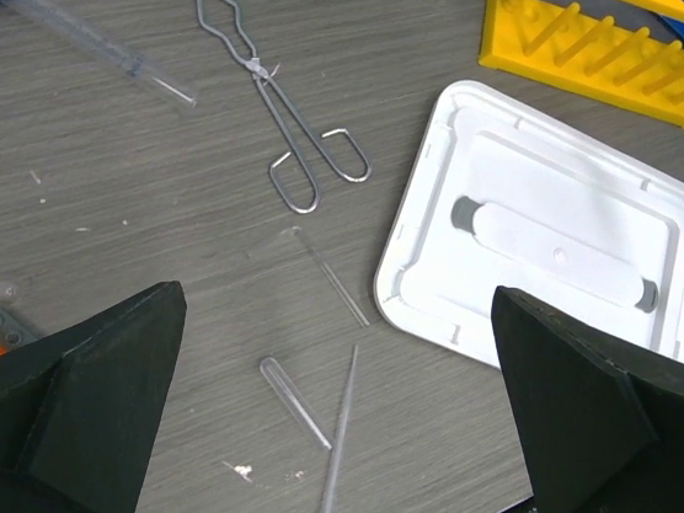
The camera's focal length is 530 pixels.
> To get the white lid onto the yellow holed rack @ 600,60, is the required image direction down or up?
Up
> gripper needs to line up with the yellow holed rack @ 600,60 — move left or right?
Right
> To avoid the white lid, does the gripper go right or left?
Left
